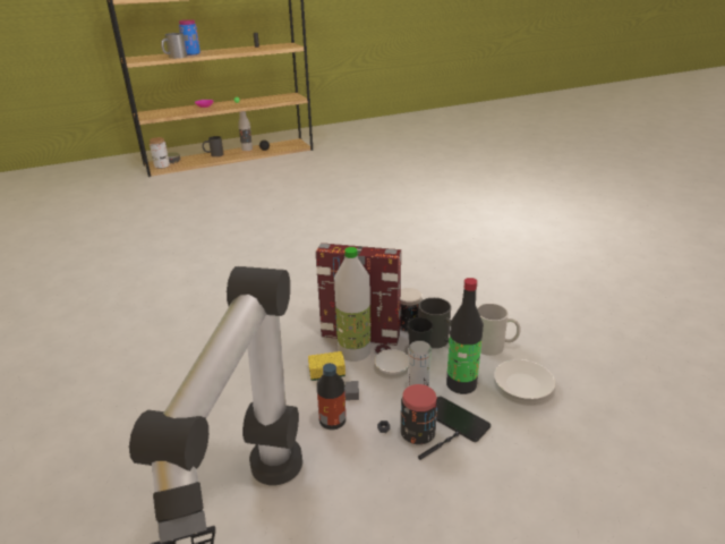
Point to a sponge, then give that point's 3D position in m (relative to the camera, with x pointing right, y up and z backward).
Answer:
[323, 358], at (-0.100, -0.222, -1.442)

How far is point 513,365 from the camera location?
4.724 ft

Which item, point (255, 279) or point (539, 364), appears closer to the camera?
point (255, 279)

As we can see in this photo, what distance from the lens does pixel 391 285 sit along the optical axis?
1451 mm

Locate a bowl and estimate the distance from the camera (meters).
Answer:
(392,362), 1.479 meters

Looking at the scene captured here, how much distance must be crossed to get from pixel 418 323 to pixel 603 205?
126.4 centimetres

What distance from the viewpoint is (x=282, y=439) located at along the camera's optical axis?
109.3cm

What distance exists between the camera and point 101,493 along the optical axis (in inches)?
45.03

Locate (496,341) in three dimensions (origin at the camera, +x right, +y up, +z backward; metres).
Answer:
(0.353, -0.183, -1.479)

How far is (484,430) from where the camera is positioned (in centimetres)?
126.1

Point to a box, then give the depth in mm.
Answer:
(380, 289), 1465 mm

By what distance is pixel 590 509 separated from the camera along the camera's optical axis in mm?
1090

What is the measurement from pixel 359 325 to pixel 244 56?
5.853 ft

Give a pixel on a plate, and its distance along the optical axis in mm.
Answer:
(525, 379), 1412 mm

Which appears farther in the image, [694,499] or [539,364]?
[539,364]

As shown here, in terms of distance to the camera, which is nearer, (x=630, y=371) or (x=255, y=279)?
(x=255, y=279)

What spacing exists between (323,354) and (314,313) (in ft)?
0.83

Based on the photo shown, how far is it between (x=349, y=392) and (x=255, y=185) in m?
1.51

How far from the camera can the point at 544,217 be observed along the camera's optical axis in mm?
2247

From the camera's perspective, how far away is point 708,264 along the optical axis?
189.5cm

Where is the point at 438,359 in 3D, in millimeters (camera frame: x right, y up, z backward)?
(203, -233, -1490)
